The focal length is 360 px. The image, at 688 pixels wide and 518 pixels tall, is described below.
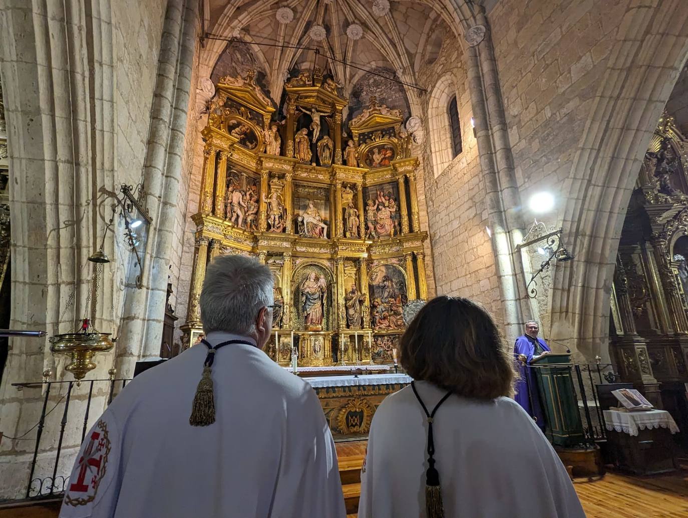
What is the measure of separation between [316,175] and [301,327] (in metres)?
4.43

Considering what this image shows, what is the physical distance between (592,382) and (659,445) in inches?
35.6

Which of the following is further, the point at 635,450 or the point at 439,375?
the point at 635,450

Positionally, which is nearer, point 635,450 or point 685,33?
point 635,450

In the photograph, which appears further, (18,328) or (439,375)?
(18,328)

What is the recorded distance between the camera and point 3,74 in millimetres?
3096

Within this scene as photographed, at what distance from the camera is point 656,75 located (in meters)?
4.84

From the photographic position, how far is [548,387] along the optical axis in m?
4.11

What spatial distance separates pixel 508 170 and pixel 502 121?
1050mm

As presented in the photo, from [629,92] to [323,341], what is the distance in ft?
23.9

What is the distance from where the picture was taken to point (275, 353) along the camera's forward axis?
26.8 ft

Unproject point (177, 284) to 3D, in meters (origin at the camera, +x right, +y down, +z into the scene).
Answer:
(-3.55, 0.55, 7.73)

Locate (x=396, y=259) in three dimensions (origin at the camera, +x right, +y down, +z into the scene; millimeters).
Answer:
(1437, 20, 9898)

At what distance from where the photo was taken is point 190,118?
332 inches

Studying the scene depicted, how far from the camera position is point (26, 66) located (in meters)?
3.14

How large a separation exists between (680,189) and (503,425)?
10.7m

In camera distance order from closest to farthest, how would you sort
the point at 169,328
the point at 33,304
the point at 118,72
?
1. the point at 33,304
2. the point at 118,72
3. the point at 169,328

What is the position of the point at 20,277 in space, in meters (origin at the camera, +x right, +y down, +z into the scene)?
(-2.88, 0.16, 3.24)

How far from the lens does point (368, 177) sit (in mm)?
10891

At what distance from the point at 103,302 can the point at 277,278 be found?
5.44m

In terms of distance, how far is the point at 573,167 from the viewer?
17.4 feet

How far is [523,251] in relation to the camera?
6113 mm

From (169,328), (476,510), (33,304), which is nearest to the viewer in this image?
(476,510)
